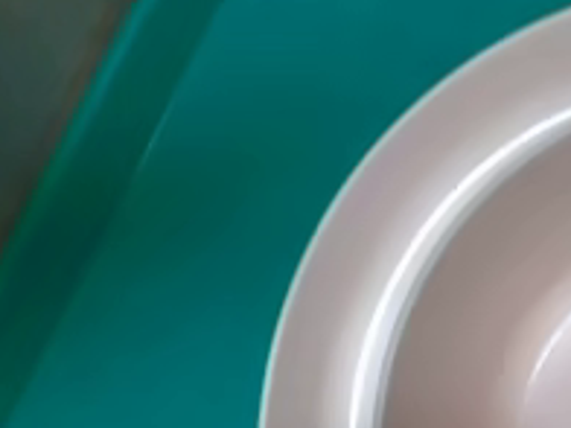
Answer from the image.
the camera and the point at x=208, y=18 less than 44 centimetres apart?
yep
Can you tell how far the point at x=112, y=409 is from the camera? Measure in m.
It's roughly 0.231 metres from the lens.
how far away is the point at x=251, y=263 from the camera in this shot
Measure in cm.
23.0 centimetres or so.
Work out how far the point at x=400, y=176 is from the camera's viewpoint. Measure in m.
Maybe 0.203 metres.
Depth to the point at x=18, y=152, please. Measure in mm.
Close to 251 millimetres.
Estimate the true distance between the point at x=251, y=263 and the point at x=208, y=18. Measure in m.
I get 0.070 metres.
